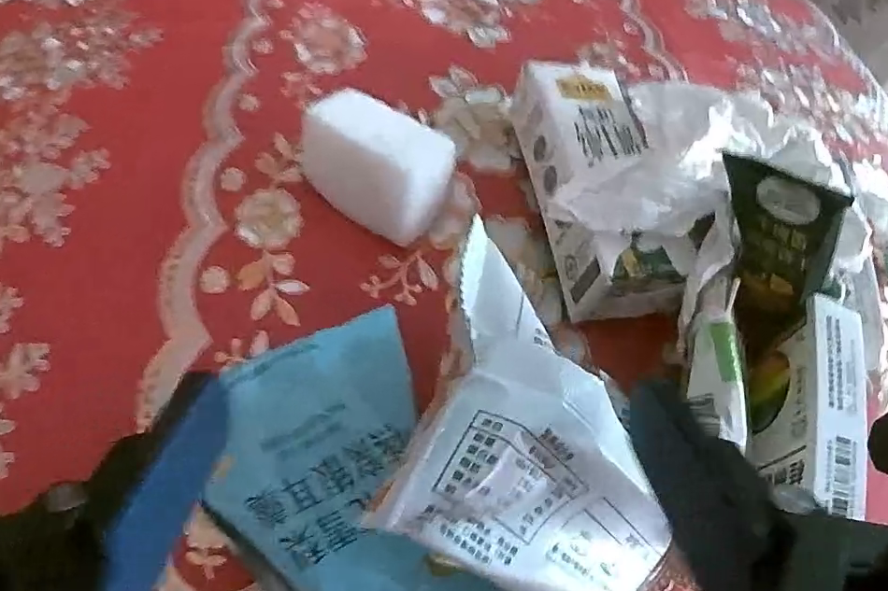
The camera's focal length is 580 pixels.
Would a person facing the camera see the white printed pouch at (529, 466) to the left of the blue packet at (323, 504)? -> Yes.
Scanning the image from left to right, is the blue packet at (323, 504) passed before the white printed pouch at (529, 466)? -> Yes.
